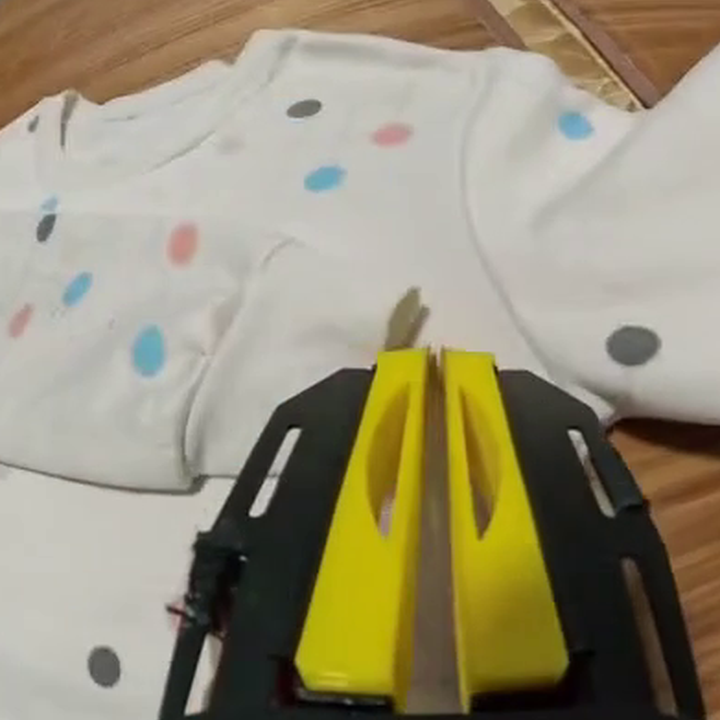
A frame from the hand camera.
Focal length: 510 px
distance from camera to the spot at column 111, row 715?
16.7 centimetres
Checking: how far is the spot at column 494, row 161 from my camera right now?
22.7 centimetres
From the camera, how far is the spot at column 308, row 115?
29.3 centimetres
